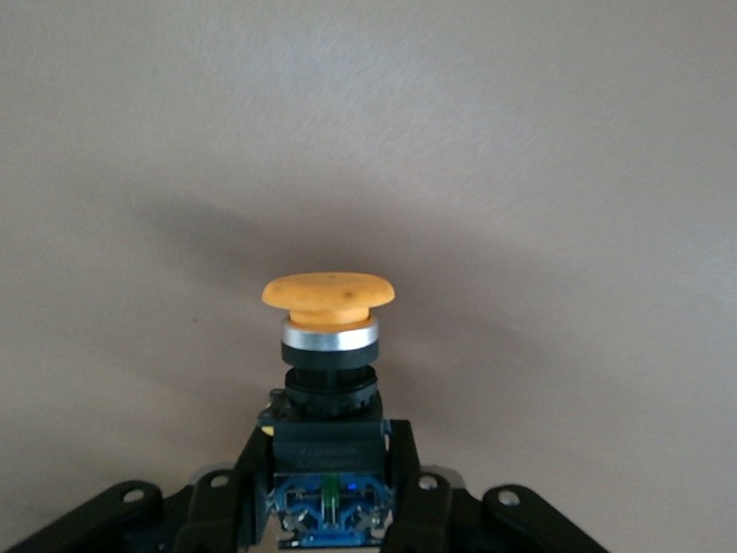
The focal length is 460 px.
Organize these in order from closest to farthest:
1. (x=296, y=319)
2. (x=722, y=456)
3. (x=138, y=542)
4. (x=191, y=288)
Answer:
(x=138, y=542)
(x=296, y=319)
(x=191, y=288)
(x=722, y=456)

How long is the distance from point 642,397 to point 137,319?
234 millimetres

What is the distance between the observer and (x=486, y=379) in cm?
21.1

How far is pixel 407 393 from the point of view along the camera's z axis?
0.212m

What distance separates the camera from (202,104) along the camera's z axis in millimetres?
183

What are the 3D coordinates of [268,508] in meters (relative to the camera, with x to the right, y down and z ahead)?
(-0.030, 0.070, 0.137)

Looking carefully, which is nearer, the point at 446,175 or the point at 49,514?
the point at 446,175

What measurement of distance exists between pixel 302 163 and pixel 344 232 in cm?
3.3

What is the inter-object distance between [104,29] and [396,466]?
0.191 m

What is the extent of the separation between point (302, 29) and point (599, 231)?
0.147m

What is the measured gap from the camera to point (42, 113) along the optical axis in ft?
0.601

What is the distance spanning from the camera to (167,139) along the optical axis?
7.32 inches

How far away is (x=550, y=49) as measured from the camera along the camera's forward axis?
179 millimetres

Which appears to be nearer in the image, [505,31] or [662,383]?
[505,31]

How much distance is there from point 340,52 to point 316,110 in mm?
23

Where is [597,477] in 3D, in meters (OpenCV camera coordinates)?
(0.112, 0.099, 0.223)

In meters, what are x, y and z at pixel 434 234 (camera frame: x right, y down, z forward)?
(0.028, -0.018, 0.195)

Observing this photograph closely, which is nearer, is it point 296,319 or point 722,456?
point 296,319

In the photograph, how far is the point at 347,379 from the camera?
0.447 feet

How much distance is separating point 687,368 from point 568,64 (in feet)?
0.480

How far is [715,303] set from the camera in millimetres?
203

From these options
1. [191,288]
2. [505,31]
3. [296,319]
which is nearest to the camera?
[296,319]

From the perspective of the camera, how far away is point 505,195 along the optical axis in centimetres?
19.2
